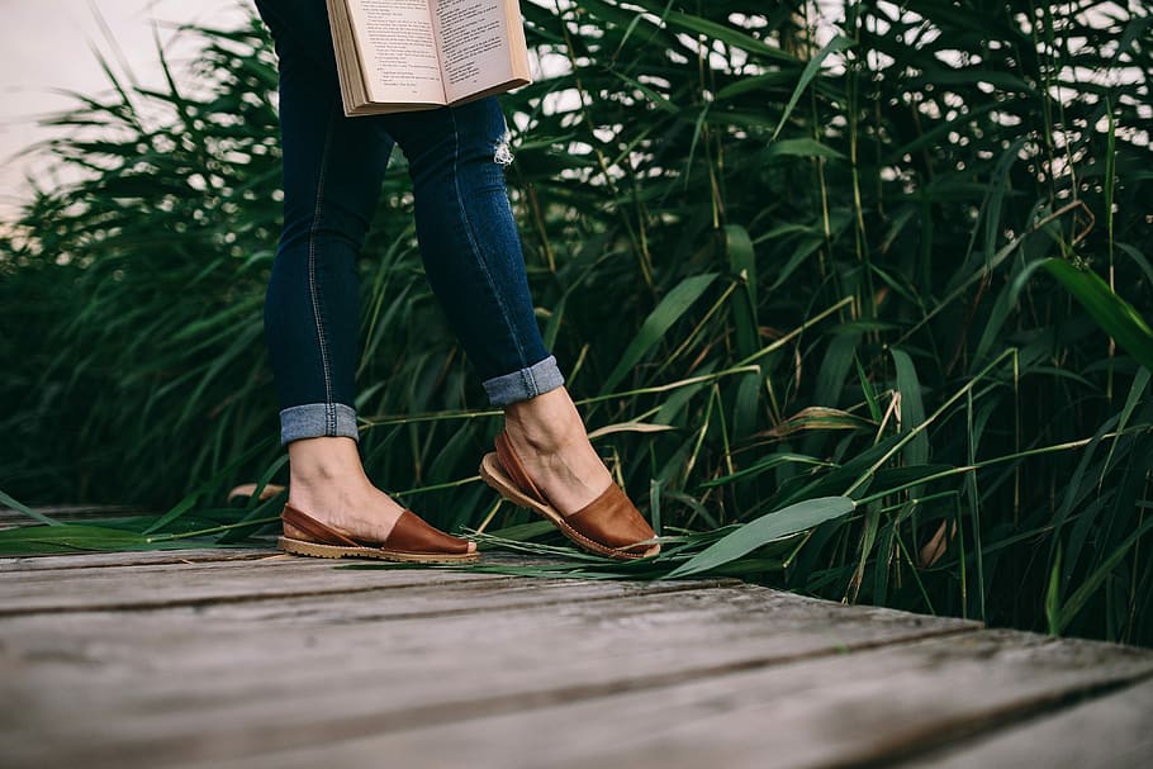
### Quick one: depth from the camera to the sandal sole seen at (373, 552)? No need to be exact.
1.8m

